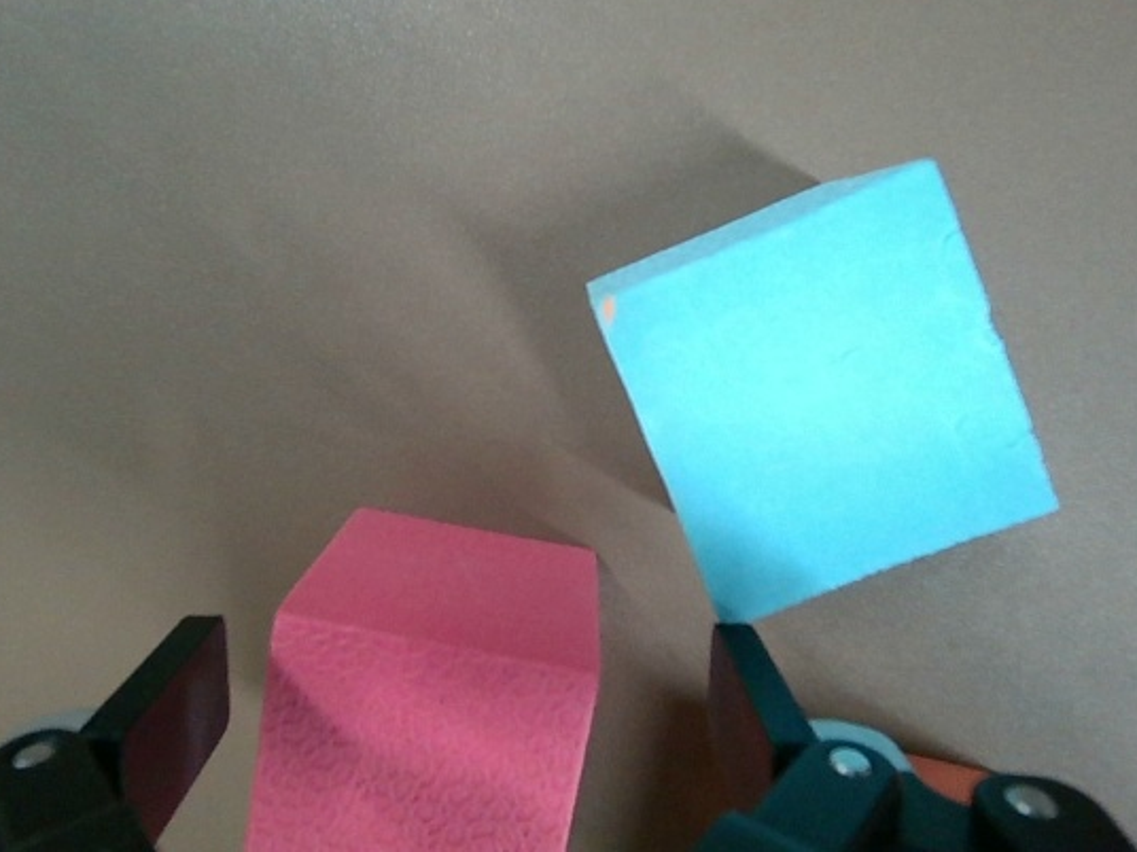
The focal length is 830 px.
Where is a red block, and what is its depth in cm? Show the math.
Pixel: (442, 685)
Opposite edges: (268, 675), (592, 714)
Apparent size = sqrt((592 - 268)^2 + (714 - 675)^2) = 326 px
Actual size: about 5.5 cm
Depth = focal length * actual size / apparent size = 830 * 5.5 / 326 = 14.0 cm
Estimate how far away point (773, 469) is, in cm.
13.6
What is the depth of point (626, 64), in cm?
18.6
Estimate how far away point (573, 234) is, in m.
0.192
